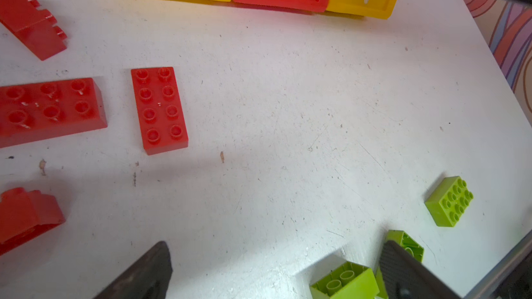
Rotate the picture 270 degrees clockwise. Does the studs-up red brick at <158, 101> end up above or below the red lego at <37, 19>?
above
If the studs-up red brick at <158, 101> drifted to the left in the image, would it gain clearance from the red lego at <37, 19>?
no
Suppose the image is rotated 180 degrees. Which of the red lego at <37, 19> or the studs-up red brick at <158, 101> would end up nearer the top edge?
the studs-up red brick
